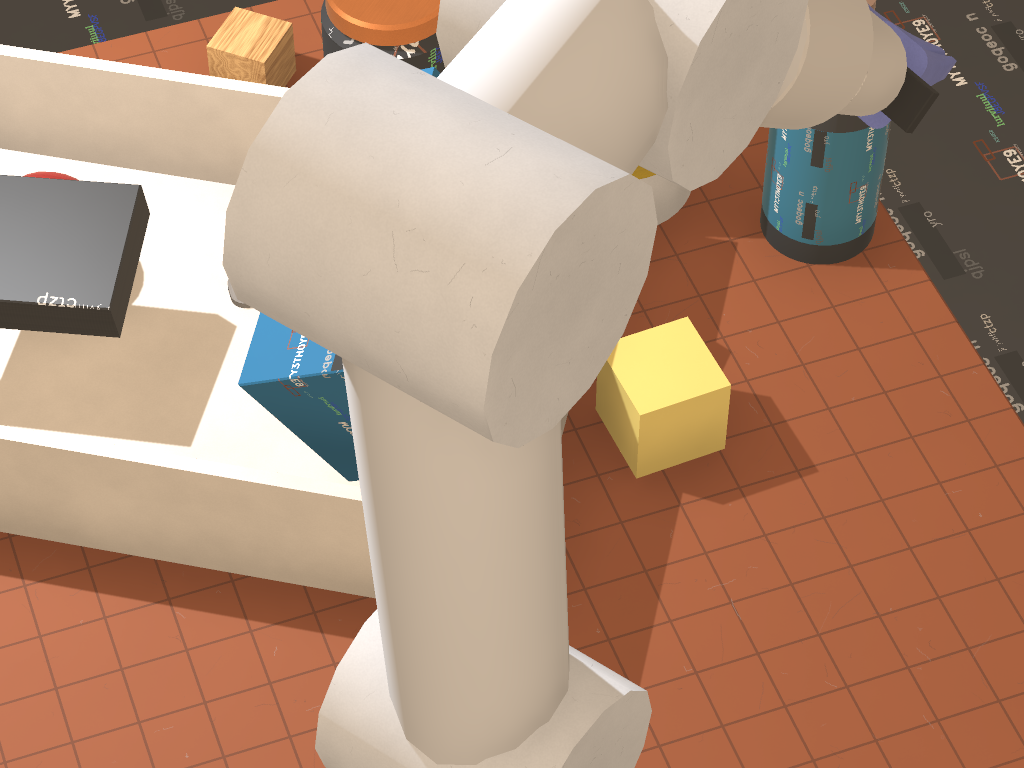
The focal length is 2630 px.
Query: Please report the distance between the lens and the point at 933,82. Give it in centimeters.
Result: It's roughly 110 cm from the lens.
Query: How much distance separates the camera from the block at pixel 253,49? Give it in centimeters.
Result: Around 146 cm.
Query: So how far away from us is the cube at pixel 663,398 in this picture? Give it in centimeters.
Result: Somewhere near 128 cm.
